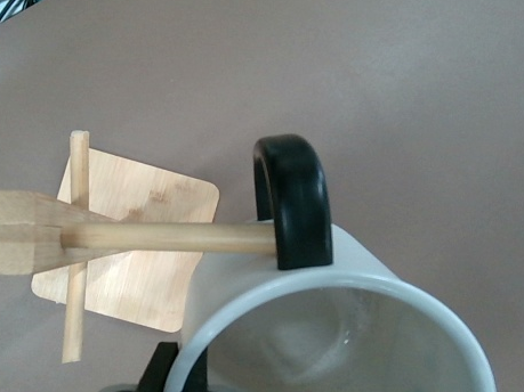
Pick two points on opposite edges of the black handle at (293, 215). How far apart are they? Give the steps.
Actual size ≈ 3.9 cm
Endpoints: (284, 134), (300, 267)
Apparent size = √((300 - 284)² + (267 - 134)²) = 134 px
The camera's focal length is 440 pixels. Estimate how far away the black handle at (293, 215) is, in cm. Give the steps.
Distance = focal length · actual size / apparent size = 440 · 3.9 / 134 = 12.8 cm
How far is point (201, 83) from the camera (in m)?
0.481
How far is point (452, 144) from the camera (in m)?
0.495
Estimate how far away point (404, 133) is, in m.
0.492
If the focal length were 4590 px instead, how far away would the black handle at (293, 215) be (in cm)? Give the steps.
Distance = focal length · actual size / apparent size = 4590 · 3.9 / 134 = 133.6 cm
